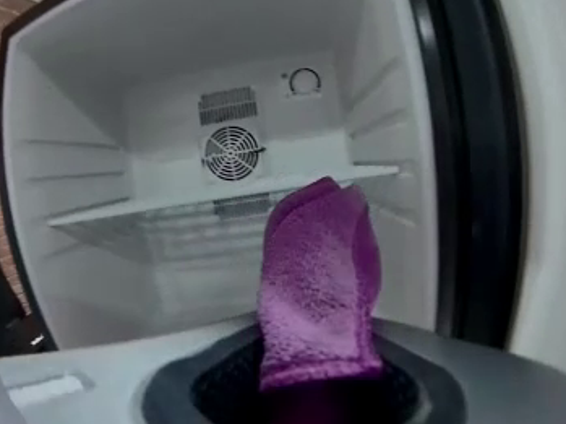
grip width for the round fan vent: 7.9 centimetres.
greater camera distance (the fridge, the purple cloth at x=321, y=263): The fridge.
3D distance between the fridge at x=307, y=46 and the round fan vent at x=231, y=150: 18.0 centimetres.
